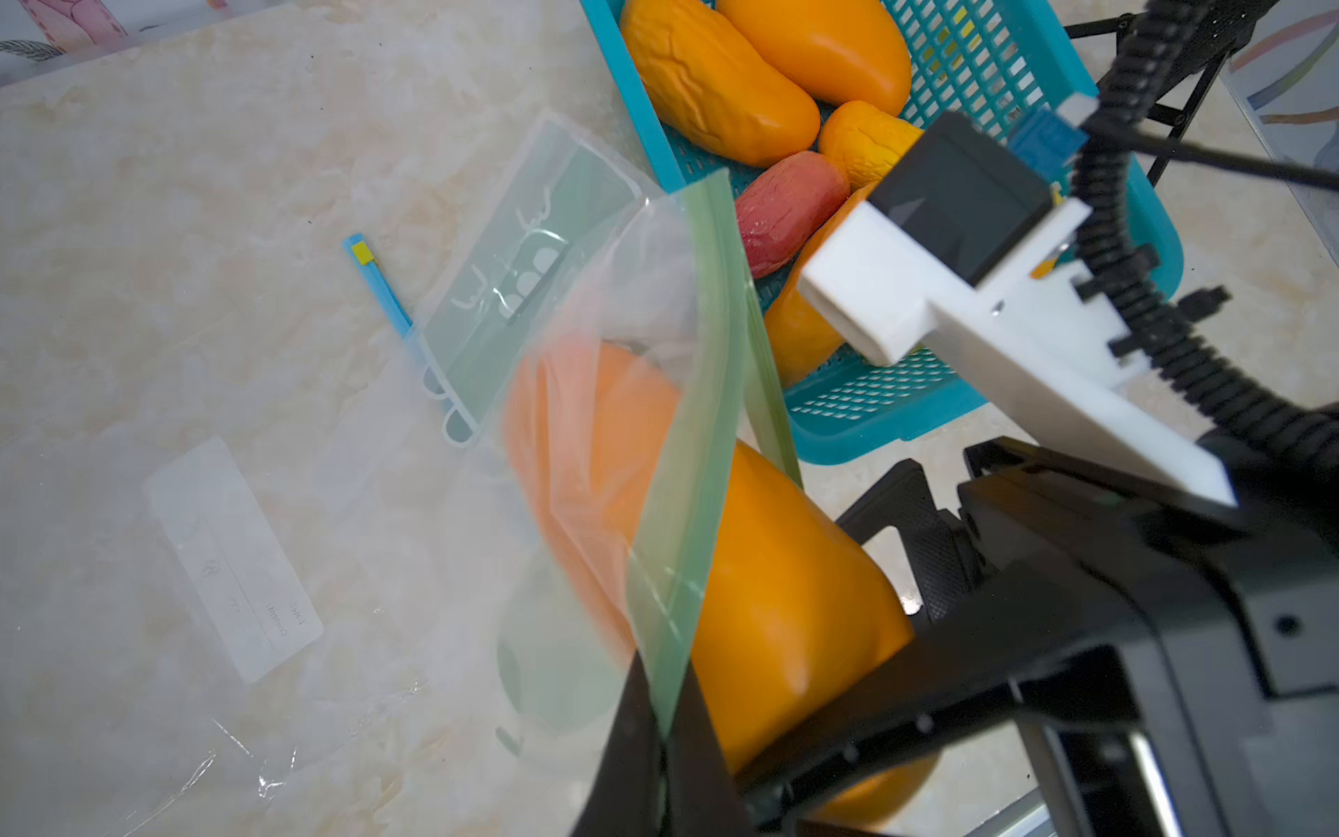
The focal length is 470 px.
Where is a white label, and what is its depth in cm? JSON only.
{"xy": [258, 605], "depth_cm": 28.7}
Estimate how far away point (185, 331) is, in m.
0.307
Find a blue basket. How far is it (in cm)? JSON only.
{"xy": [997, 62], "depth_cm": 29.6}
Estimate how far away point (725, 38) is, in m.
0.300
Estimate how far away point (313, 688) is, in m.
0.283
